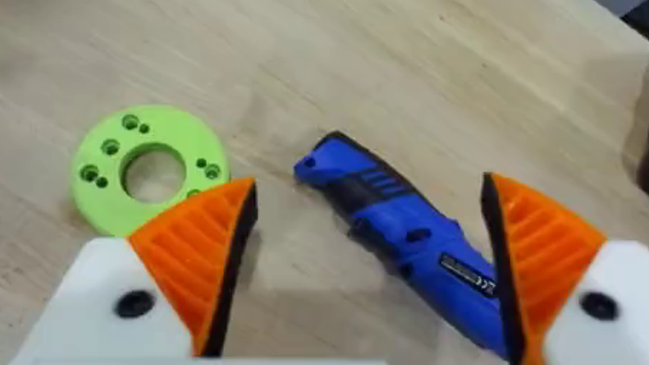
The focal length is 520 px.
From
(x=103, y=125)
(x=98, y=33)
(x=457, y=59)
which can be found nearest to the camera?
(x=103, y=125)

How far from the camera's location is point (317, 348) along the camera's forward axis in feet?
1.13

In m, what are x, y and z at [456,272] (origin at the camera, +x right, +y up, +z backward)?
(0.085, -0.058, -0.334)

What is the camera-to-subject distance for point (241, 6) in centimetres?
38.3

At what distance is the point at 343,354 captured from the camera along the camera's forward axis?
13.69 inches

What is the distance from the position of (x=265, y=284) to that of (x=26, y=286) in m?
0.14

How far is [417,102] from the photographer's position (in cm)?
40.4

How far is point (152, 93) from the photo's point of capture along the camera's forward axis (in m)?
0.35

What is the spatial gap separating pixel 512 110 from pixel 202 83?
24.8cm

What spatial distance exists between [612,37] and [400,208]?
0.984ft

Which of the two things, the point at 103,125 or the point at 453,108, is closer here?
the point at 103,125

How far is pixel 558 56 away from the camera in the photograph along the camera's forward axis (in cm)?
45.1

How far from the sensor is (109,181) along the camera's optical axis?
0.31 meters

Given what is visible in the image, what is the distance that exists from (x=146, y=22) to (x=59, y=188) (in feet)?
0.41

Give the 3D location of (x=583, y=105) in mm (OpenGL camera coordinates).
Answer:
(229, 68, -447)

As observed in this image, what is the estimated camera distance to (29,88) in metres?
0.33

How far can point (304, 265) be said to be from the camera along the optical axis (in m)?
0.35

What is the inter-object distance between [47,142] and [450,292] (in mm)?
267

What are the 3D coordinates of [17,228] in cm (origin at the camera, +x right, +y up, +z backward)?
(-17.7, -2.6, -31.6)

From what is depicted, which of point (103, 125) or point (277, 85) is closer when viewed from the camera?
point (103, 125)

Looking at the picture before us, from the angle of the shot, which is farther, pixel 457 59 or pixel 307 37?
pixel 457 59

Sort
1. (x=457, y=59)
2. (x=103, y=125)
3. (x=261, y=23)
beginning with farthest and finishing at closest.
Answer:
(x=457, y=59) → (x=261, y=23) → (x=103, y=125)

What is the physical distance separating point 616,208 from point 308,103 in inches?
10.86
